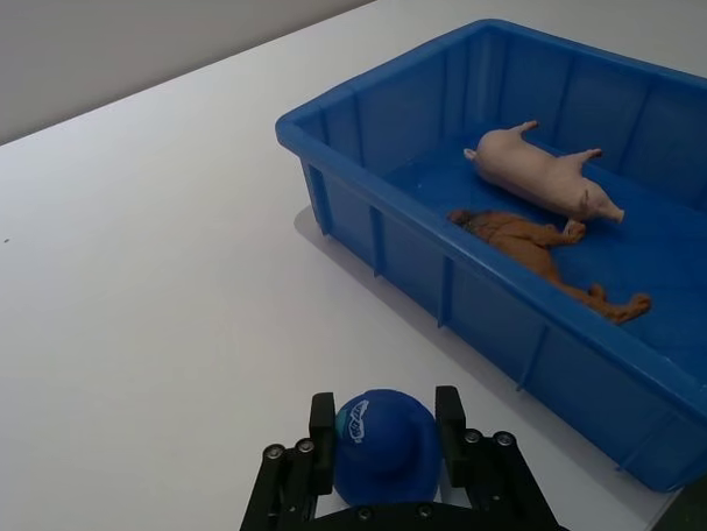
Is a small round blue ball in the frame? (yes/no)
Yes.
